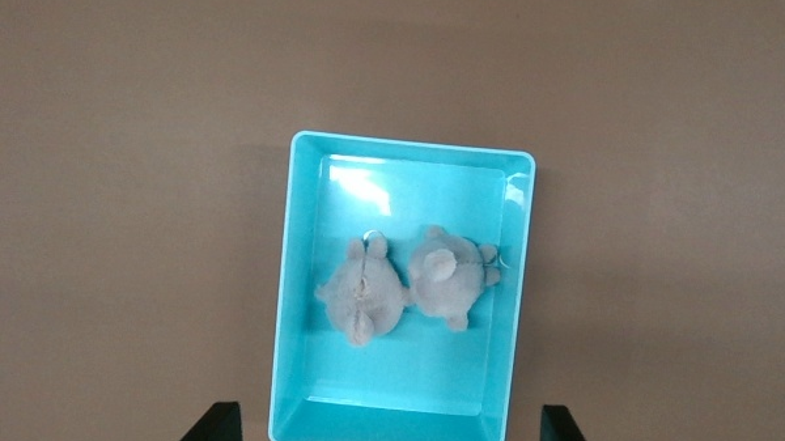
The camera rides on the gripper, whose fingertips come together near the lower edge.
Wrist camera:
Prompt: does the plush toys seen at [445, 279] fall within 0.6 m of gripper tips
Response: Yes

